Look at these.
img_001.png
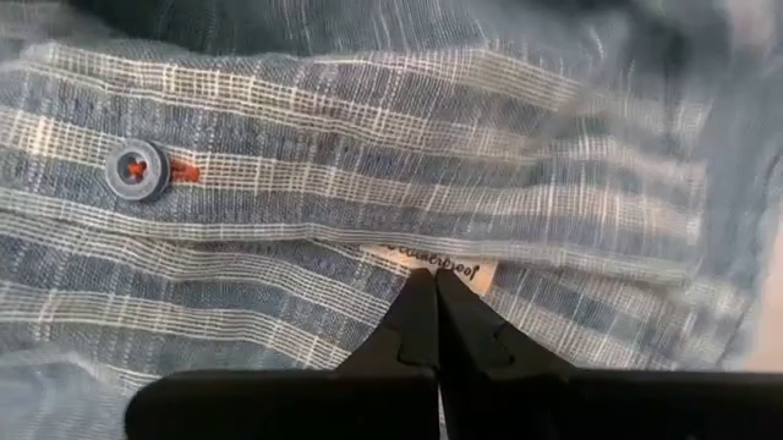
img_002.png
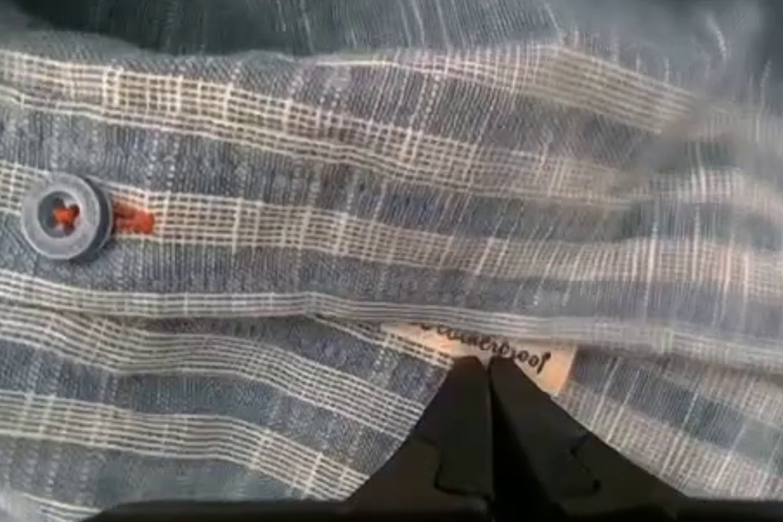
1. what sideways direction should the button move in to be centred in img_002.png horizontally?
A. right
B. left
A
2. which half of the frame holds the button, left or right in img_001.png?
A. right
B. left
B
